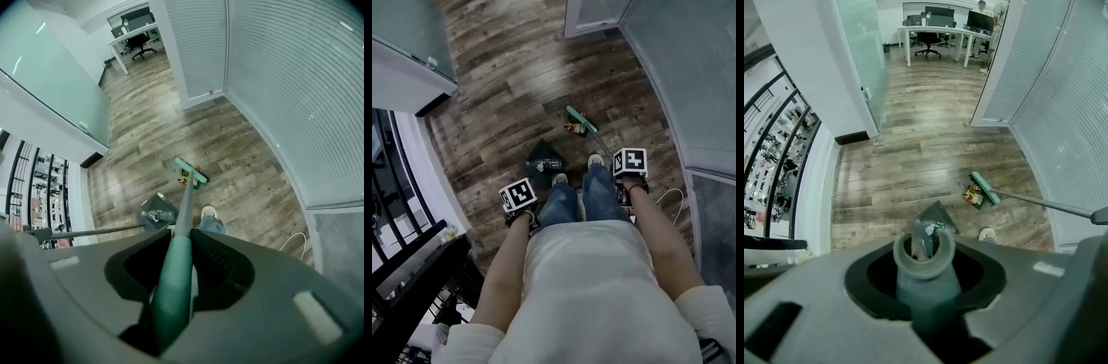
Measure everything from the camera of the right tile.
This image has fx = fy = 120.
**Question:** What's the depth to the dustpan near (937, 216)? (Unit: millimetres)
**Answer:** 686 millimetres.

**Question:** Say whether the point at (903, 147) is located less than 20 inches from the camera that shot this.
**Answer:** No.

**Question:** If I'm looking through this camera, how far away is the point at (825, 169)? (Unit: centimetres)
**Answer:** 69.3 centimetres.

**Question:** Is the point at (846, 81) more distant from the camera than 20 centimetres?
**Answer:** Yes.

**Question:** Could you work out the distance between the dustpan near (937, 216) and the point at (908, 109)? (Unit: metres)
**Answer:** 1.049 metres.

